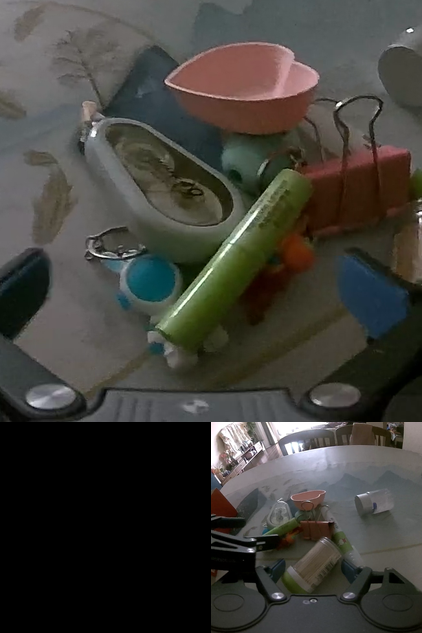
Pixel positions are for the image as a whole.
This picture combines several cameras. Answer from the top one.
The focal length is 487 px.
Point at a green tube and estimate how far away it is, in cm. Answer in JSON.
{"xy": [238, 257], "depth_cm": 17.0}
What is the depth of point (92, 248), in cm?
20.1
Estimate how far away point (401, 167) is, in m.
0.204
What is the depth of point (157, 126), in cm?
24.5
